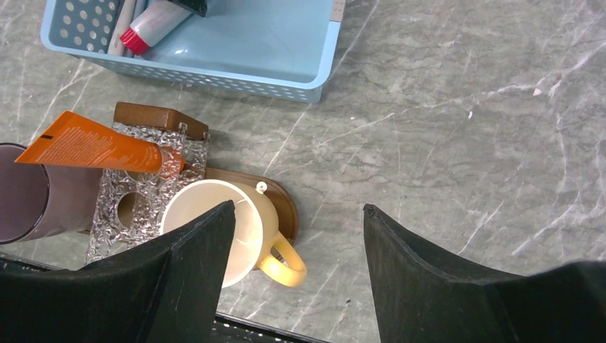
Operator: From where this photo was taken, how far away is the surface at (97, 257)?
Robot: 28.6 cm from the camera.
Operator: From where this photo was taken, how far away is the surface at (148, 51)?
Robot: 38.4 cm from the camera.
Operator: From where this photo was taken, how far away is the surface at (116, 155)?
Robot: 24.1 cm from the camera.
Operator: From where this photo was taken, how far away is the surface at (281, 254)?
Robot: 27.5 cm from the camera.
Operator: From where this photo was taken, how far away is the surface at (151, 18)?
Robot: 36.1 cm from the camera.
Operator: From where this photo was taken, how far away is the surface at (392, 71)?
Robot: 35.3 cm from the camera.
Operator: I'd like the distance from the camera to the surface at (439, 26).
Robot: It's about 35.1 cm away.
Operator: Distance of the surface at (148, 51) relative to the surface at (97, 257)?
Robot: ~25.0 cm
